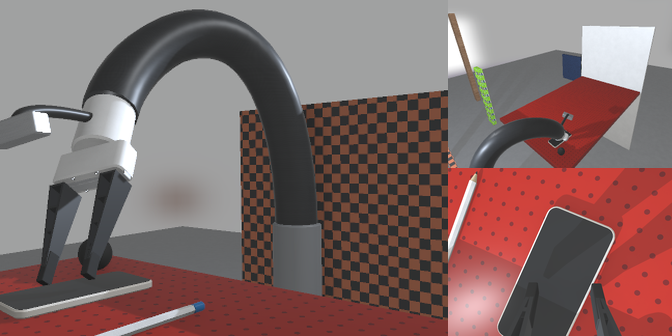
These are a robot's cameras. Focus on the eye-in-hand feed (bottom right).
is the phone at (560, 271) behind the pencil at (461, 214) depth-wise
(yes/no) no
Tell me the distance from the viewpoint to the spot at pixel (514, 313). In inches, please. About 6.4 in.
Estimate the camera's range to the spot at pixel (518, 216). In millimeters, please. Roughly 174 mm from the viewpoint.
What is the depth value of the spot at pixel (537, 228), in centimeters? 16.8 cm or so.
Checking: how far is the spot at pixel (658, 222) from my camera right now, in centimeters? Roughly 14.2 cm.
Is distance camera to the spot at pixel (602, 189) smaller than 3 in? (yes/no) no
